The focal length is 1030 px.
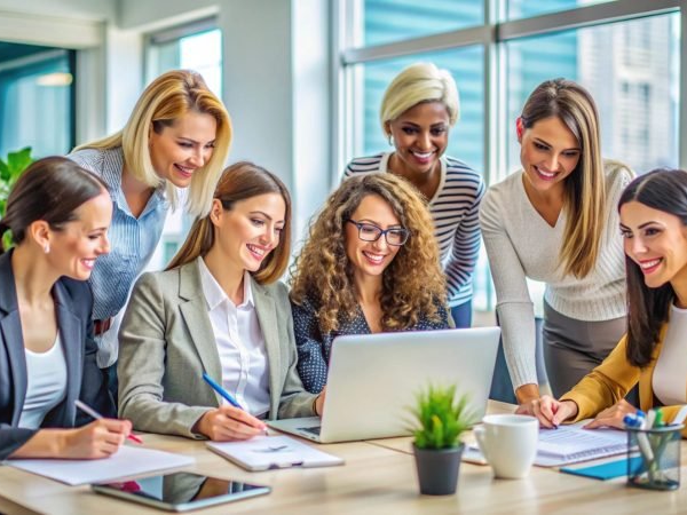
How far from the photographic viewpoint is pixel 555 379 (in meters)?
2.91

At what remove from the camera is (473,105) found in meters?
4.18

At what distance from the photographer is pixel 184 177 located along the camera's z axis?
263 centimetres

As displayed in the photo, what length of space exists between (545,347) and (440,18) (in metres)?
1.86

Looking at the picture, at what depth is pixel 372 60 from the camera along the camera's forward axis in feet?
15.0

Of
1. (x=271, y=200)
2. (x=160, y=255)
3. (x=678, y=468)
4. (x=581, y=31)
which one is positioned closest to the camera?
(x=678, y=468)

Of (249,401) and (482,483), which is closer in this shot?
(482,483)

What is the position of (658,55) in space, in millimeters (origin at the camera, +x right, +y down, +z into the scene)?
(1054, -675, 3421)

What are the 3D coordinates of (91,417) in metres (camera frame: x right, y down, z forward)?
(-0.53, 0.34, 2.17)

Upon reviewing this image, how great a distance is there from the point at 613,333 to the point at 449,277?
2.24ft

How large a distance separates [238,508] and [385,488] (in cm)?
26

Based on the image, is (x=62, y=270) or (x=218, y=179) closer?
(x=62, y=270)

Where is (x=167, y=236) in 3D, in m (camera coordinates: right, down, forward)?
(-0.99, -0.12, 5.80)

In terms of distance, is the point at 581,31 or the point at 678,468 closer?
the point at 678,468

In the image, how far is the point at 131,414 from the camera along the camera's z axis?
210cm

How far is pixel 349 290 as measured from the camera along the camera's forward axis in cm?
248

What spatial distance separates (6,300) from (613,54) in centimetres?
244

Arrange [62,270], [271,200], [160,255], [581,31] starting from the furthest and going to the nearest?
1. [160,255]
2. [581,31]
3. [271,200]
4. [62,270]

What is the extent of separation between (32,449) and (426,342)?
0.74 m

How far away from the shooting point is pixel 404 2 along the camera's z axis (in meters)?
4.50

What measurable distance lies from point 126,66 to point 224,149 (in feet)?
11.2

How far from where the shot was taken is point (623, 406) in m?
2.12

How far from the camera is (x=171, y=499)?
1.53 metres
